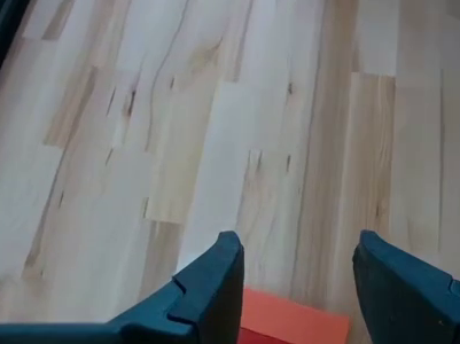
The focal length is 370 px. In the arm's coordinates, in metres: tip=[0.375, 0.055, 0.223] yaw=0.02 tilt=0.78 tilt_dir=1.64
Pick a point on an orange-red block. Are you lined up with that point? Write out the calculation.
Orange-red block: at (288, 323)
Going straight down, the gripper lands at: (291, 315)
Error right in the picture ≈ -0.002 m
Error up in the picture ≈ -0.006 m
Picture right, in the arm's axes = (cos(yaw), sin(yaw)) = (cos(0.02), sin(0.02)) = (1.000, 0.020)
Picture up, in the arm's axes = (-sin(yaw), cos(yaw)) = (-0.020, 1.000)
Move = error right * picture right + error up * picture up = -0.002 * (1.000, 0.020) + (-0.006) * (-0.020, 1.000) = (-0.002, -0.006) m
New position = tip + move = (0.375, 0.055) + (-0.002, -0.006) = (0.373, 0.049) m
Length of the move = sqrt((-0.002)^2 + (-0.006)^2) = 0.006 m
Lined up (within 0.02 m)? 0.006 < 0.02, so yes
